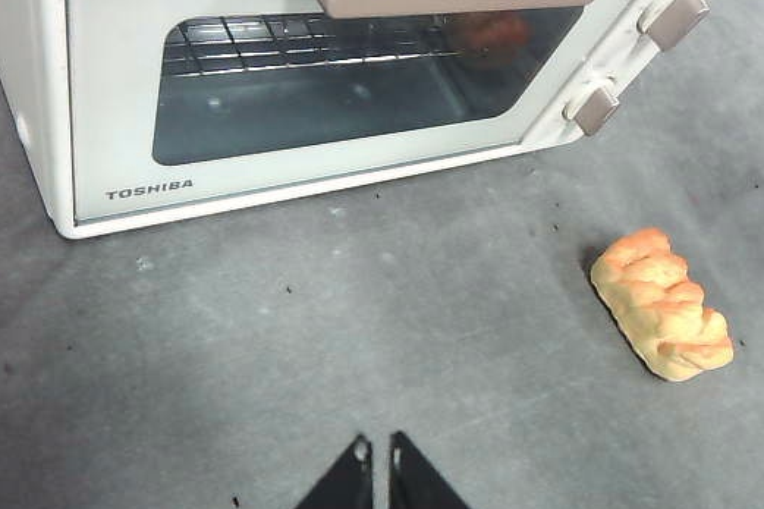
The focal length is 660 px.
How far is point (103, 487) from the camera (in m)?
0.304
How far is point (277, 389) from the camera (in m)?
0.356
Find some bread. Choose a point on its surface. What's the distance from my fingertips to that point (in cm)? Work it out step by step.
Where the fingertips would meet: at (381, 428), depth ≈ 13.3 cm
Bread: at (679, 336), depth ≈ 43.0 cm
Forward = object depth − fingertip depth = 43.0 − 13.3 = 29.7 cm
Right of the fingertips ≈ 19.2 cm
Down from the fingertips ≈ 0.1 cm
Total distance = √(forward² + right² + down²) = √(29.7² + 19.2² + 0.1²) = 35.4 cm
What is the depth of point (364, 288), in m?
0.407
